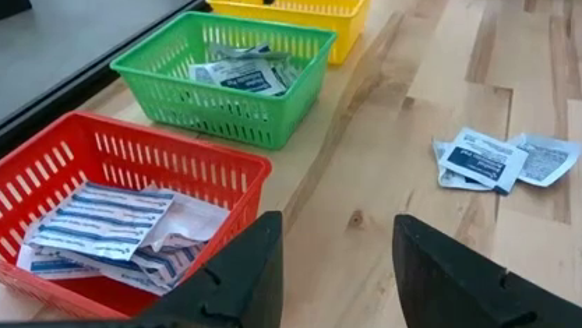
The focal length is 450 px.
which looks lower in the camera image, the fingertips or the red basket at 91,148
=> the fingertips
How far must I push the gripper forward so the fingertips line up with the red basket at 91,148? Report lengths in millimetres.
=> 191
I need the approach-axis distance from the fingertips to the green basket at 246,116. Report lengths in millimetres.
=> 222
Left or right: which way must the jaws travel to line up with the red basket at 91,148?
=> left
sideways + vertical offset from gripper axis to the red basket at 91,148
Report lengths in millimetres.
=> left by 153, down by 46
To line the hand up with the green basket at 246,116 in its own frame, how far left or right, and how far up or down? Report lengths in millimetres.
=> left by 51, down by 32
